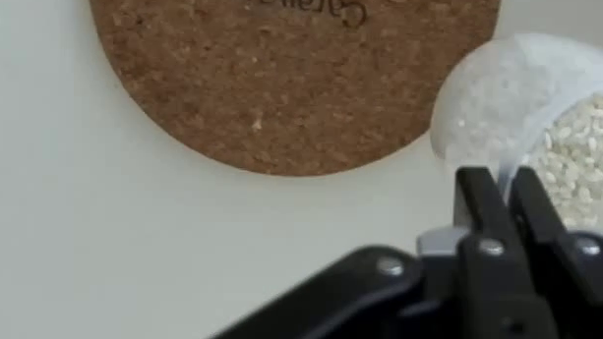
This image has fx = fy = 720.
Comparing how far the spot at pixel x=563, y=116 and the spot at pixel x=420, y=82 are from the camera, the farther is the spot at pixel x=420, y=82.
In this image, the depth of the spot at pixel x=192, y=233 is roughly 39.7 centimetres.
The photo places the spot at pixel x=53, y=333 at a depth of 42.7 centimetres.
The estimated depth of the spot at pixel x=326, y=259 from the camera is 40.8 centimetres.
The spot at pixel x=10, y=180 sits 37.7 centimetres from the camera.
Seen from the camera, the spot at pixel x=180, y=166 lies at a depth of 37.6 centimetres.
A straight line from the spot at pixel x=53, y=333 to the spot at pixel x=10, y=180 would be 10.1 centimetres long.
The spot at pixel x=563, y=116 and the spot at pixel x=326, y=259 sit about 23.4 centimetres from each other.
